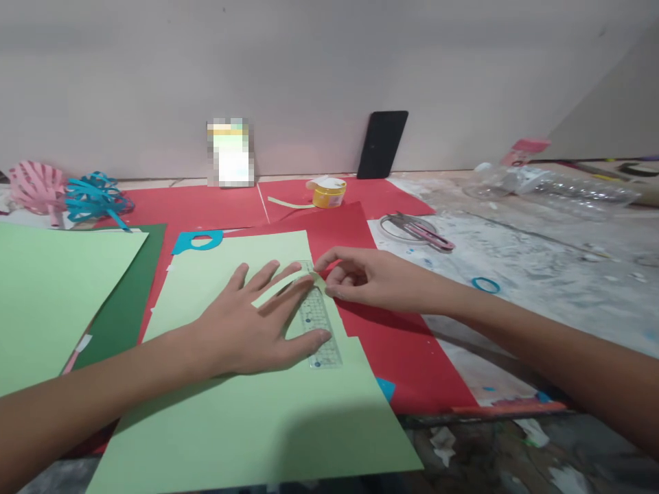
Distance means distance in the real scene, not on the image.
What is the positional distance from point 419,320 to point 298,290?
13.2cm

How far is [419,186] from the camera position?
1.789ft

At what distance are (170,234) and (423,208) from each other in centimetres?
44.2

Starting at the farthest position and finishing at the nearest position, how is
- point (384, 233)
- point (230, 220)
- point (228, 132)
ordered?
point (228, 132), point (384, 233), point (230, 220)

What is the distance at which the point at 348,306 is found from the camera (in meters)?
0.256

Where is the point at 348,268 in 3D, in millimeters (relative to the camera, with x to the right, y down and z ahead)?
(20, 33, 270)

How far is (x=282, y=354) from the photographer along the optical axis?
0.178 m

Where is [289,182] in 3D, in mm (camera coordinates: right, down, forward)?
(-94, -203, 505)

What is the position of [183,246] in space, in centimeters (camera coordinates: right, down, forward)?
(-20.9, 0.0, 27.4)

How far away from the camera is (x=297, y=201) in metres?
0.430

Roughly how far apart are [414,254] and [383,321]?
0.149 metres

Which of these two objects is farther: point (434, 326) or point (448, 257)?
point (448, 257)

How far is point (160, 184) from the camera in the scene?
0.408 m

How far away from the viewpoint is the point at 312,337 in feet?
0.657

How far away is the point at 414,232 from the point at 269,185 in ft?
1.038

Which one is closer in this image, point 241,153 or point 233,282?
point 233,282

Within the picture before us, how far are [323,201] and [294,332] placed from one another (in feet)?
0.953

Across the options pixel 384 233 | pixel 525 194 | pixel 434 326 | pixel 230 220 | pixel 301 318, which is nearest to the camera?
pixel 301 318

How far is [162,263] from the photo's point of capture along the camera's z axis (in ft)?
0.798

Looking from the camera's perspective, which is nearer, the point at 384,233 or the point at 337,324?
the point at 337,324

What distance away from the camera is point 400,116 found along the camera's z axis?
0.475 m

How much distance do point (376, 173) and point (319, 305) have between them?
17.35 inches

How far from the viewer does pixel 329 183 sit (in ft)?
1.286
